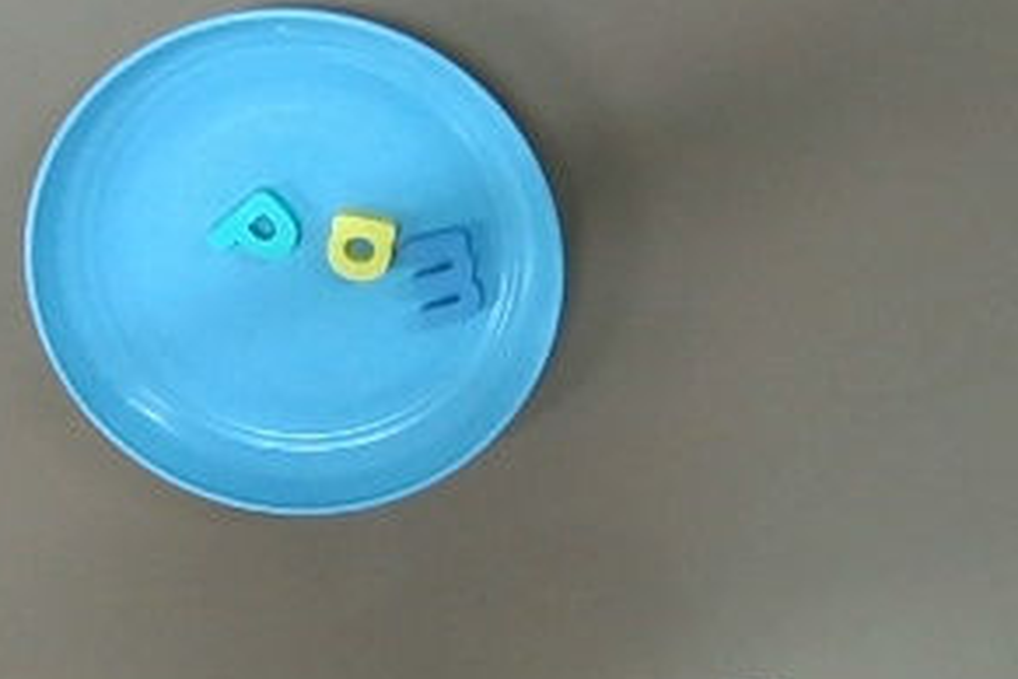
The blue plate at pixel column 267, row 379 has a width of 19.7 centimeters.
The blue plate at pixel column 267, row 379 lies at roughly 53.0 centimeters from the camera.
